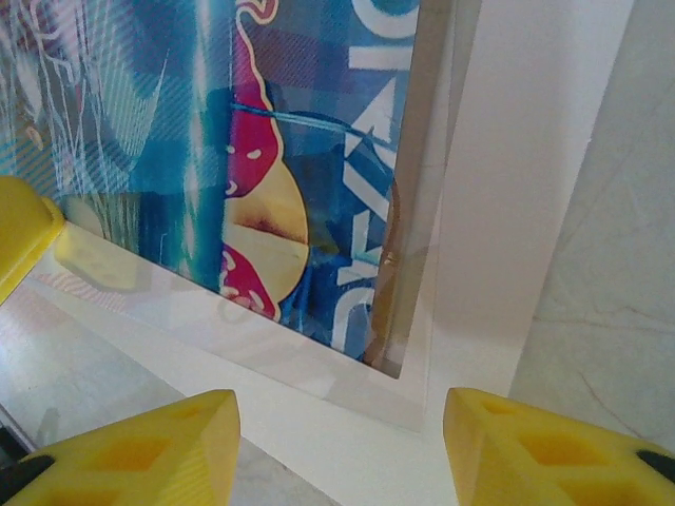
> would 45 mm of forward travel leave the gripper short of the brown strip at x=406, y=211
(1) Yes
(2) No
2
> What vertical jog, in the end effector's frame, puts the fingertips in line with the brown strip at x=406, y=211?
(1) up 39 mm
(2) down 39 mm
1
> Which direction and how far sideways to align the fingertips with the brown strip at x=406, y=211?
right 16 mm
